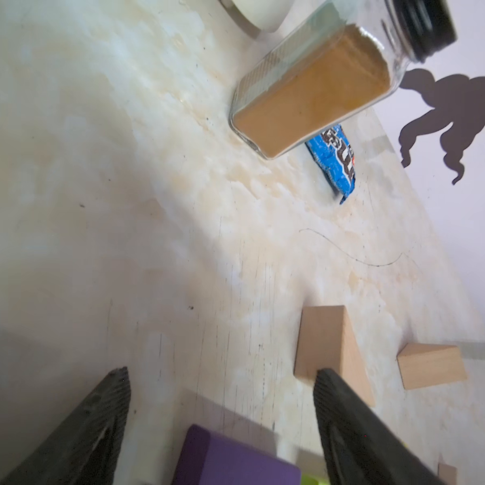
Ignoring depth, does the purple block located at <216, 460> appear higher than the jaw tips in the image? No.
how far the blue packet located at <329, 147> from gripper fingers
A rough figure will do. 8 inches.
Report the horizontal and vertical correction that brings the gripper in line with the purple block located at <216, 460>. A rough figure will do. Left by 0 inches, down by 1 inch.
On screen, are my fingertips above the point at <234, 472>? Yes.
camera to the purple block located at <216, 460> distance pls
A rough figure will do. 4 inches.
